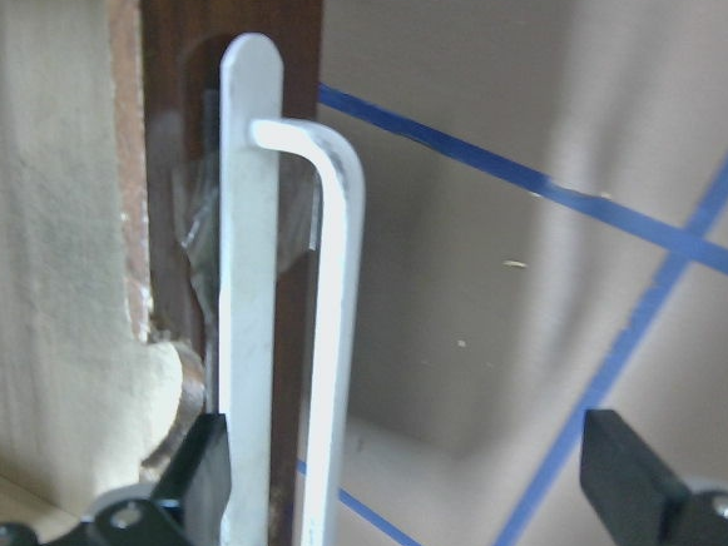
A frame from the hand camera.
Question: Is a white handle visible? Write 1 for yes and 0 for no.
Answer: 1

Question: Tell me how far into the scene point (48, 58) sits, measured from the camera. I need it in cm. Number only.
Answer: 24.5

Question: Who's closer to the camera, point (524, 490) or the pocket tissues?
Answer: Pocket tissues not found.

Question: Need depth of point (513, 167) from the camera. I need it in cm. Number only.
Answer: 27.2

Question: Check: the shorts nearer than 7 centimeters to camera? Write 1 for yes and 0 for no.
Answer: Shorts not found.

